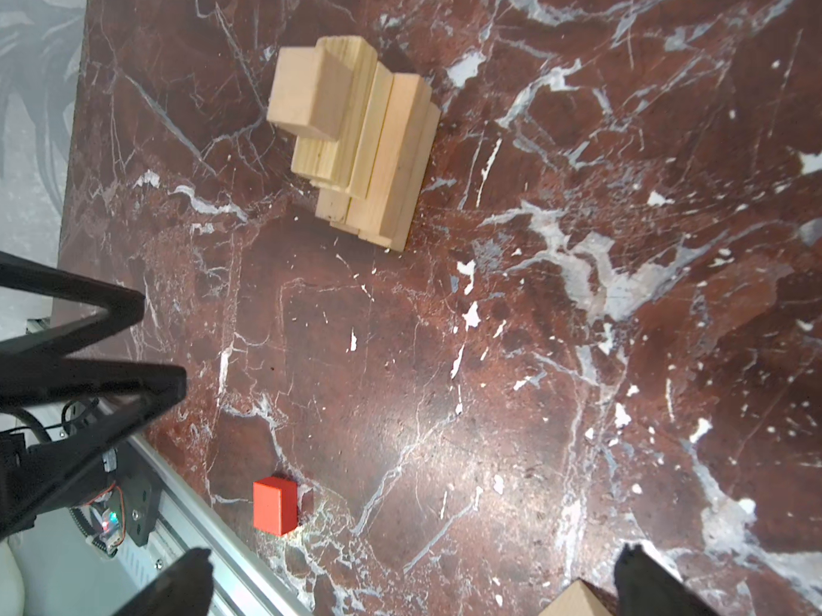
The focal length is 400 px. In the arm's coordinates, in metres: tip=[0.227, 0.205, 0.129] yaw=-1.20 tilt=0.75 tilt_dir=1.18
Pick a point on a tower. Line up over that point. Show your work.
Tower: at (353, 137)
Spot straight below the gripper: (546, 452)
Error right in the picture: about -0.076 m
Error up in the picture: about 0.144 m
Picture right, in the arm's axes = (cos(yaw), sin(yaw)) = (cos(-1.20), sin(-1.20)) = (0.362, -0.932)
Picture up, in the arm's axes = (-sin(yaw), cos(yaw)) = (0.932, 0.362)
Move = error right * picture right + error up * picture up = -0.076 * (0.362, -0.932) + 0.144 * (0.932, 0.362) = (0.107, 0.123) m
Goal = tip + move = (0.227, 0.205) + (0.107, 0.123) = (0.334, 0.328) m
Distance to move = sqrt(0.107^2 + 0.123^2) = 0.163 m
Lined up before moving (within 0.02 m)? 0.163 >= 0.02, so no
